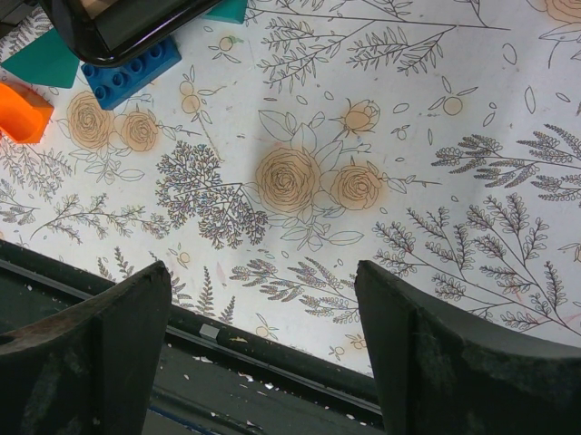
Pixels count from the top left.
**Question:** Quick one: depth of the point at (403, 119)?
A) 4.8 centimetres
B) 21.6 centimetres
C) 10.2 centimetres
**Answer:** B

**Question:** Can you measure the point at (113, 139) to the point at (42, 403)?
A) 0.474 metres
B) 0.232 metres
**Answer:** B

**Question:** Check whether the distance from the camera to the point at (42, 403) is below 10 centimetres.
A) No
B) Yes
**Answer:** B

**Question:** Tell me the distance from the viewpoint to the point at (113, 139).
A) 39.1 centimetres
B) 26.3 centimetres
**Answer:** B

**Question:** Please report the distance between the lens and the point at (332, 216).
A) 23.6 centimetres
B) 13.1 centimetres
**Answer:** A

